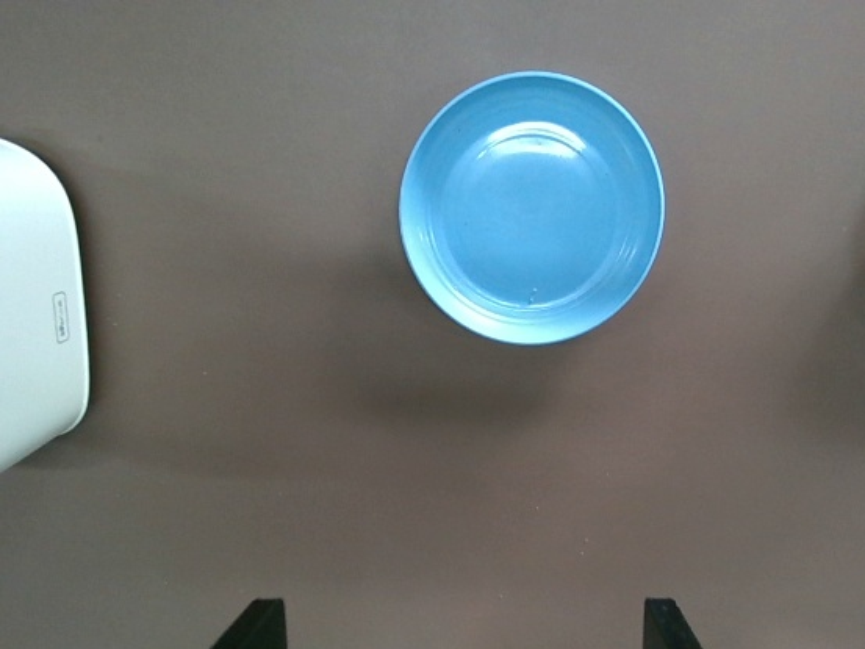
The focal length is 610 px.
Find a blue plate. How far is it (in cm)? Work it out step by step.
Location: (534, 188)
Opposite edges: (531, 72), (531, 343)
Size in pixels = 343 - 72 = 271 px
Actual size ≈ 19.9 cm
Distance from the camera = focal length · actual size / size in pixels = 610 · 19.9 / 271 = 44.8 cm
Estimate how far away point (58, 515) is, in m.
0.547
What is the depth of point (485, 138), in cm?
44.8
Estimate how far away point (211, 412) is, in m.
0.521
